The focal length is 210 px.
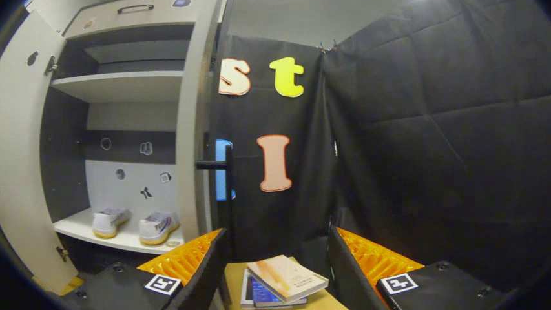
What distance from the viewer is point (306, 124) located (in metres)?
1.135

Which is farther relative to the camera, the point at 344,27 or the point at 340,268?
the point at 344,27

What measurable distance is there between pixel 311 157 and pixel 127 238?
95.2 cm

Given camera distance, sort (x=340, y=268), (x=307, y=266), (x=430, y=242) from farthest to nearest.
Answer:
(x=307, y=266)
(x=430, y=242)
(x=340, y=268)

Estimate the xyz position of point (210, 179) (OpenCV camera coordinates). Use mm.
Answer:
(-137, 60, 417)

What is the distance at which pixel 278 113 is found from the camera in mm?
1093

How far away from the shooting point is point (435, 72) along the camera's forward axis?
0.465 metres

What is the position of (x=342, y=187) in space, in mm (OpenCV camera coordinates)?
(351, 197, 1032)

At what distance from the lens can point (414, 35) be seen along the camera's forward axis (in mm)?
512

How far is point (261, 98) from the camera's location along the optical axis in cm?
106.8

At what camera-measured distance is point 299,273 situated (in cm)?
62.2

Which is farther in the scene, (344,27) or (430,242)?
(344,27)

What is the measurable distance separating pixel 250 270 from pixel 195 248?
0.733 m

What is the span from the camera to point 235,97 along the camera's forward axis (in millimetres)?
1022

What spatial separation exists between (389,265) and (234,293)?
2.449ft

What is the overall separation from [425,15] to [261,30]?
962 mm

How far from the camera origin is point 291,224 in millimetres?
1090

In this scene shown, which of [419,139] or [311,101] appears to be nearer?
[419,139]

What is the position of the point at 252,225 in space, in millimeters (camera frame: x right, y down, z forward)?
(-122, 417, 1021)

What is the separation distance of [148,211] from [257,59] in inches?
40.45

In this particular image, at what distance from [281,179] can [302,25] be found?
1.156 meters

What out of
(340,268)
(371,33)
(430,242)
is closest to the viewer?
(340,268)

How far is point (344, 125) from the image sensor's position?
0.999 m
